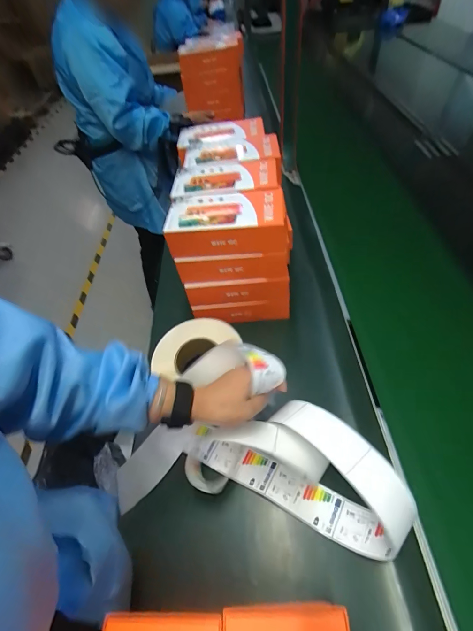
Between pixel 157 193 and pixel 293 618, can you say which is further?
pixel 157 193

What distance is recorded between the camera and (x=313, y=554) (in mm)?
416

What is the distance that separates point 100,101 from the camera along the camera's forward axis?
905mm

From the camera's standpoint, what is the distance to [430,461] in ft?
2.87

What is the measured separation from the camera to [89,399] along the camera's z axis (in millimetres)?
324

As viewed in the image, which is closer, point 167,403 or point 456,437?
point 167,403

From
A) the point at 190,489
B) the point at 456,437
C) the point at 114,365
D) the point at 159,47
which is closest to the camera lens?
the point at 114,365

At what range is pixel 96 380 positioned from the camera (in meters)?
0.33

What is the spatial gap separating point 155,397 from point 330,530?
0.941ft

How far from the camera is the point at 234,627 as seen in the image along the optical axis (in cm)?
25.5

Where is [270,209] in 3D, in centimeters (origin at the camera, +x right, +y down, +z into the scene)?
(5.4, -16.9, 51.9)

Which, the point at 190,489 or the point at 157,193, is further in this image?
the point at 157,193

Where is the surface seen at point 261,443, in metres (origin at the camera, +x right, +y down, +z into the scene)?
(0.031, 0.160, 0.405)

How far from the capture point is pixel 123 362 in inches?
13.66

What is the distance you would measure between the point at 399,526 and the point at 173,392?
29.5 cm

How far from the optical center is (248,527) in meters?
0.45

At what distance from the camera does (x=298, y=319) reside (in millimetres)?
705

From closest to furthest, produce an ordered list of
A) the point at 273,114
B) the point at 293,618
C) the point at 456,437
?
the point at 293,618
the point at 456,437
the point at 273,114

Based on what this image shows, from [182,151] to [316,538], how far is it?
0.69 metres

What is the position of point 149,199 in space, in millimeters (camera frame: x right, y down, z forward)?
(-308, -410, 1149)

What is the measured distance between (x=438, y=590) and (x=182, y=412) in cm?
36.7

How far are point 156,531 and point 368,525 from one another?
28.8 cm

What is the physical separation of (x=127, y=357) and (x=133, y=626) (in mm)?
226
